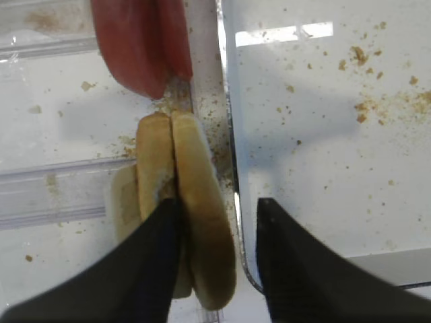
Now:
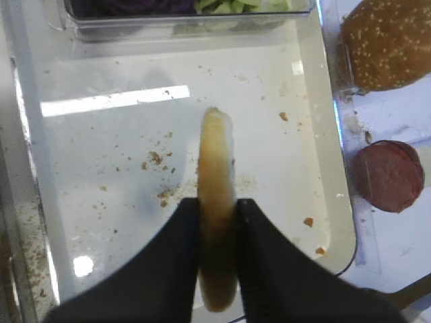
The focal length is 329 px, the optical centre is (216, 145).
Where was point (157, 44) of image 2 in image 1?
out of view
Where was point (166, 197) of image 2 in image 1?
[366, 110]
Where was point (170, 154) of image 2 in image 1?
[379, 53]
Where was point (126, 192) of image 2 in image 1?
[316, 96]
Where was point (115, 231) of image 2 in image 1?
[298, 141]
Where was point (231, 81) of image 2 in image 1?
out of view
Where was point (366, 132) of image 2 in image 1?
out of view
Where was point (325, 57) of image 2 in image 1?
out of view
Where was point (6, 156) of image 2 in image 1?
[192, 39]
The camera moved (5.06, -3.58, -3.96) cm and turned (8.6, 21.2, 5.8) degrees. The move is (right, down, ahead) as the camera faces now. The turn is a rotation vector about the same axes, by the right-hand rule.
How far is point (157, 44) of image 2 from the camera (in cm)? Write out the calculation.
In image 1: out of view, so can't triangulate
Depth ≈ 26.8 cm
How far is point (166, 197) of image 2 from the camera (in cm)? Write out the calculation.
In image 1: (366, 110)
Lens distortion: small
With the camera's turn undone = (366, 110) rotated by (-8.6, -21.2, -5.8) degrees = (233, 153)
Shift in x = 233 - 166 = 67 px
Pixels from centre = 233 - 216 = 17 px
Depth = (focal length × move right - pixels from centre × move ahead) / shift = (329 × 5.06 - 17 × (-3.96)) / 67 = (1664.74 - (-67.32)) / 67 = 1732.06 / 67 = 25.9 cm
